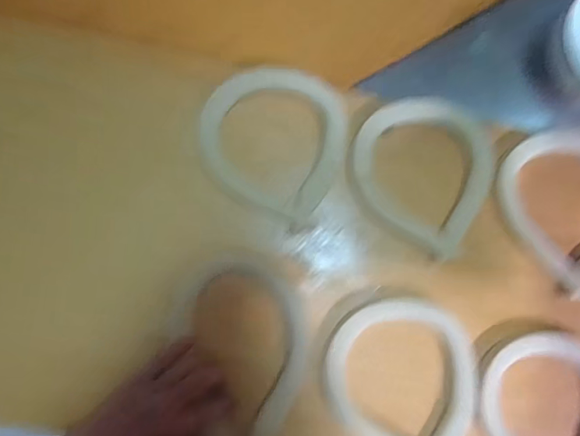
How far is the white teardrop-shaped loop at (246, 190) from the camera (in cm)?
44.6
